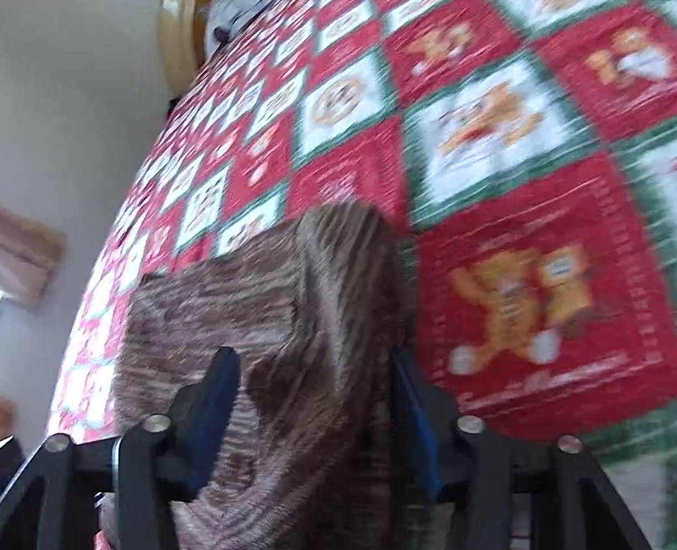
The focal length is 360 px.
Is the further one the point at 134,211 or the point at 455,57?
the point at 134,211

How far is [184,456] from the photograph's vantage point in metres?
0.064

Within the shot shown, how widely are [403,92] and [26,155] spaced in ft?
6.685

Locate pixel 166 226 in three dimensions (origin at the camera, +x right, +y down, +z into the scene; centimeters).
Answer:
(-21.5, -6.0, 40.2)

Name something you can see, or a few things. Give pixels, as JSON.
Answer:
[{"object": "garment", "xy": [283, 293]}]

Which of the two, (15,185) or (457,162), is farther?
(15,185)

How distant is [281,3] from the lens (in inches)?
31.00

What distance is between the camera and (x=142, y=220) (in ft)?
1.766

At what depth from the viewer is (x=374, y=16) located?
11.65 inches

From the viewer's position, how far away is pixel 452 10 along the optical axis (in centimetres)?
20.9

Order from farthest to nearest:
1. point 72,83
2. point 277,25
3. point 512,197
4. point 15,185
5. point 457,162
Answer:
point 72,83 > point 15,185 > point 277,25 > point 457,162 > point 512,197

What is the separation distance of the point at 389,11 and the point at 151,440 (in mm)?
381

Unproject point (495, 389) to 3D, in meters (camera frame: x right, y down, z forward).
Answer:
(0.048, 0.034, 0.095)

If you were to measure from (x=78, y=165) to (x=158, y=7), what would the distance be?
0.962 meters

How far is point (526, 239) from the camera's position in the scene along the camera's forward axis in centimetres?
11.1

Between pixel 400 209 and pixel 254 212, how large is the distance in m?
0.138

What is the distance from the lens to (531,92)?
13.6cm

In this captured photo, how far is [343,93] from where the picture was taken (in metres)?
0.246
